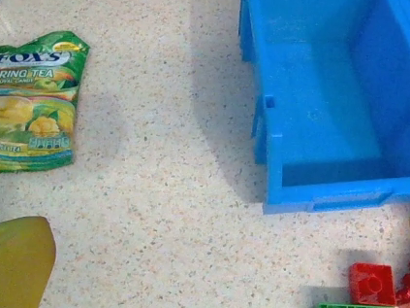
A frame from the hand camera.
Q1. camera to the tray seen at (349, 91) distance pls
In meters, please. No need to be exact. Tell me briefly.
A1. 0.45 meters.

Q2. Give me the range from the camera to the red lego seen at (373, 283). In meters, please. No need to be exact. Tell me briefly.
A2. It's 0.32 meters away.

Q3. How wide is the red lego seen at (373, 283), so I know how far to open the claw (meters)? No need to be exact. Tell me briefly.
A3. Best guess: 0.04 meters.

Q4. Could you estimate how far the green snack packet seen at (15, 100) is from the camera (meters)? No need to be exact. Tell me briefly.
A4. Its depth is about 0.39 meters.

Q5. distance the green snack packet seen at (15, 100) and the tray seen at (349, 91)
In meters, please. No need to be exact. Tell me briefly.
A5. I'd say 0.37 meters.

